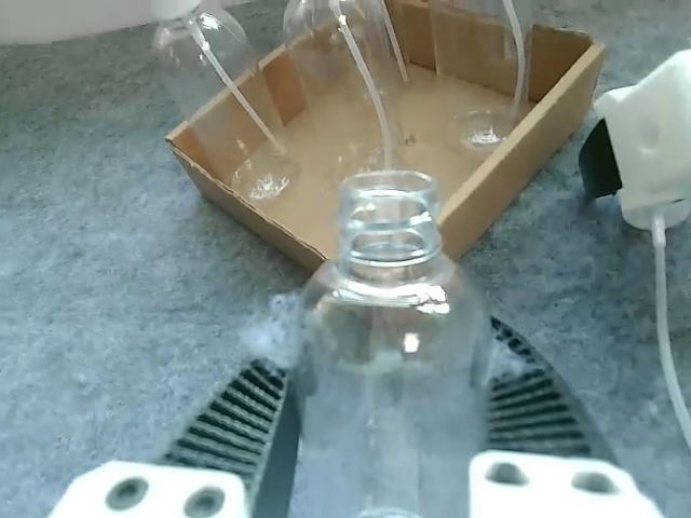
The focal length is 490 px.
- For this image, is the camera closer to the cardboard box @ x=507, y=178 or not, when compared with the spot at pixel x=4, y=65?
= yes
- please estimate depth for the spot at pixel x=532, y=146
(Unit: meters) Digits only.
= 0.203
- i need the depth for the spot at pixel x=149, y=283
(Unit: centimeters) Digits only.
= 25.2
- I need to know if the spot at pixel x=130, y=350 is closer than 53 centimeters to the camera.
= yes
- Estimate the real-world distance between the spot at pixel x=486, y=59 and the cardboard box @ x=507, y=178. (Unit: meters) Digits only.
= 0.058
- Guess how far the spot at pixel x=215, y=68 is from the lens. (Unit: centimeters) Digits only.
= 21.3
